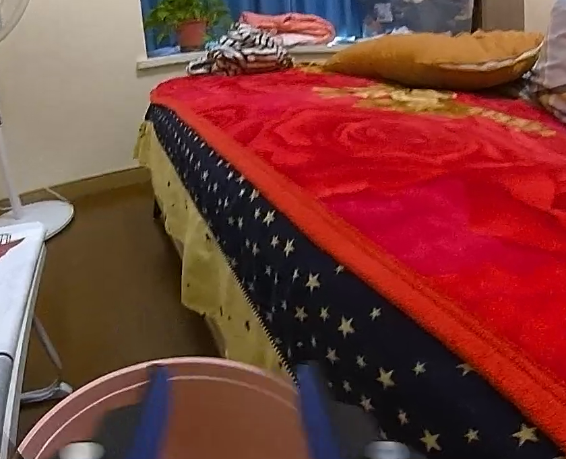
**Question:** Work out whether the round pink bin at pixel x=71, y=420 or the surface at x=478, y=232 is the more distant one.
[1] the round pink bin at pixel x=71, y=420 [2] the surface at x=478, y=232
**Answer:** [1] the round pink bin at pixel x=71, y=420

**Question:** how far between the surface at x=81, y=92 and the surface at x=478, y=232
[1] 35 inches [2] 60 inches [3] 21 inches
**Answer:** [2] 60 inches

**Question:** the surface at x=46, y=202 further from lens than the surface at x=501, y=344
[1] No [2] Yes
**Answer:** [2] Yes

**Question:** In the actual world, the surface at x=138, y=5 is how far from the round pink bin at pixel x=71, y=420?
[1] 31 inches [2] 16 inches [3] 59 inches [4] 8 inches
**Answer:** [3] 59 inches

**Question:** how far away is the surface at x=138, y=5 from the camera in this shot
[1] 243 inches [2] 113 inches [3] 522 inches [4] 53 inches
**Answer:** [4] 53 inches

